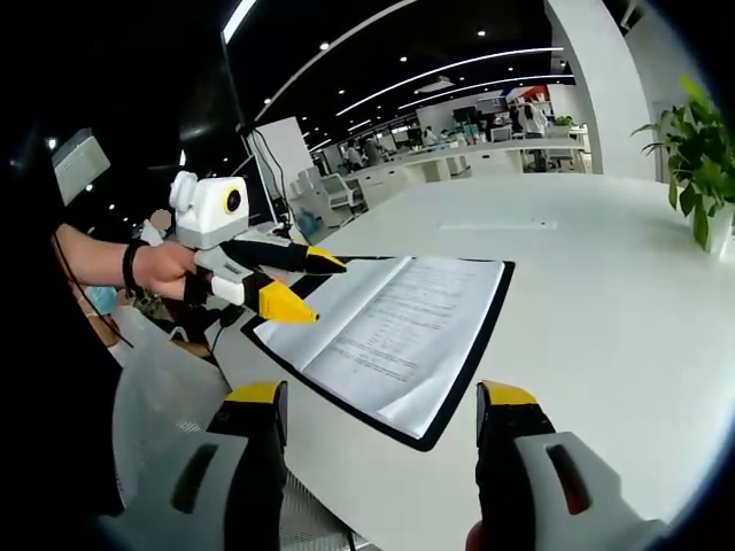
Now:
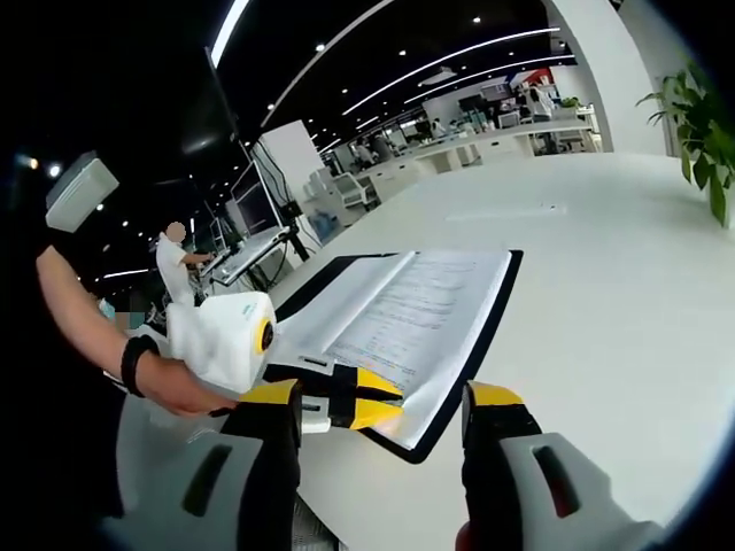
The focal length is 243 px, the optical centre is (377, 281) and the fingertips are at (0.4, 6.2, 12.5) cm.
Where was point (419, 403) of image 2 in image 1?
[424, 396]
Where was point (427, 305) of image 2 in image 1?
[427, 307]
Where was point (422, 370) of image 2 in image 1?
[425, 366]
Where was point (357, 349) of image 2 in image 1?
[359, 344]
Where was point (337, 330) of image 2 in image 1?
[337, 325]
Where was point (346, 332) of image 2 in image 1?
[347, 328]
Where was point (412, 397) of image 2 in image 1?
[417, 390]
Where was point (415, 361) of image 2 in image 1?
[417, 357]
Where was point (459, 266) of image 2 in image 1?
[457, 273]
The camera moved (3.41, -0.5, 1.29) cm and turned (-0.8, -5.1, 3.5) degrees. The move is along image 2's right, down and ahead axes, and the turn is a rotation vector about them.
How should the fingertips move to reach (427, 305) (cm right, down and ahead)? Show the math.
In image 1: (427, 307)
Lens distortion: small
With the camera's turn undone = (427, 307) rotated by (0.8, 5.1, -3.5) degrees = (451, 300)
Parallax in x = 451 − 427 = 24 px
Pixels from centre = 451 − 377 = 74 px
Depth = (focal length × move right − pixels from centre × move ahead) ÷ parallax = (243 × 3.41 − 74 × 1.29) ÷ 24 = (828.63 − 95.46) ÷ 24 = 733.17 ÷ 24 = 30.5 cm
Right of the camera ≈ 6.5 cm
Down from the camera ≈ 3.2 cm
Offset = (right, down, depth) − fingertips = (6.5, 3.2, 30.5) − (0.4, 6.2, 12.5) = (6.1, -3.0, 18.0) cm
Is that point where the fingertips would close? no
